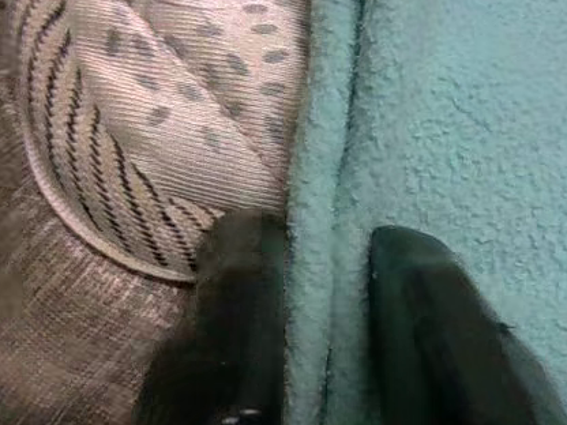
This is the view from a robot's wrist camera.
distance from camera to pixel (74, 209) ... 0.096m
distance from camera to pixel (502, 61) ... 0.105m
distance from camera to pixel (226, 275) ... 0.075m
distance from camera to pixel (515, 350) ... 0.065m
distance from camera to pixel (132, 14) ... 0.092m
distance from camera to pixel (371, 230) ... 0.088m
